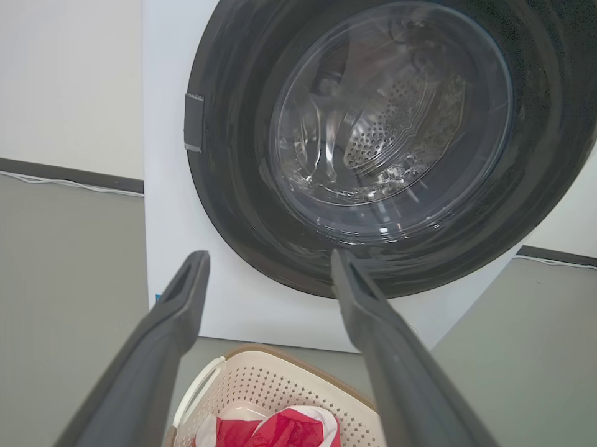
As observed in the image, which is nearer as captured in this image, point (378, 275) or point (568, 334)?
point (378, 275)

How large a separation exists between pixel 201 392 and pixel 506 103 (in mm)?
556

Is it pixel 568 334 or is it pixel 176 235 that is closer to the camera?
pixel 176 235

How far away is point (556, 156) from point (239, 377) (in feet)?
1.829

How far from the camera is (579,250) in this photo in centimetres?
117.4

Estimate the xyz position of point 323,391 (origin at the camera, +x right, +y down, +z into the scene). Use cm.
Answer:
(3.9, 26.7, 48.9)

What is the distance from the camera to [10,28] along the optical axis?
0.694m

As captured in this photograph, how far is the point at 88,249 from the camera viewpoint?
753 millimetres

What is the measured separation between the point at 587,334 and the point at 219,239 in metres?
1.139

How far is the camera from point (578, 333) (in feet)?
3.071

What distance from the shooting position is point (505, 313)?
939mm

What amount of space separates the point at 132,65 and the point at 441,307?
95.8cm

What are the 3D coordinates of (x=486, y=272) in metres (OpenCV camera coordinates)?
(0.331, 0.086, 0.557)

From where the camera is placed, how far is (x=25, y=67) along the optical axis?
0.758 metres

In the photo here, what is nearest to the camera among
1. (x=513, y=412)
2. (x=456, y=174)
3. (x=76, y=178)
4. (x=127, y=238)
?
(x=456, y=174)

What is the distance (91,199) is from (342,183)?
0.867m

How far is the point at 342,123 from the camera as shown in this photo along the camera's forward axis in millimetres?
429

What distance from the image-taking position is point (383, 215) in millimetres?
489

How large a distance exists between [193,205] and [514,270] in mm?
1163

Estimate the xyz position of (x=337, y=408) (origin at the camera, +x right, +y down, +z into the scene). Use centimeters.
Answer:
(6.2, 29.2, 48.8)

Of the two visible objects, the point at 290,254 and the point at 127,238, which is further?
the point at 127,238

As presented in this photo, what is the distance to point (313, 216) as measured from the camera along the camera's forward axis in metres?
0.465

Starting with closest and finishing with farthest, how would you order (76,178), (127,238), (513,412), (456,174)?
(456,174)
(513,412)
(127,238)
(76,178)
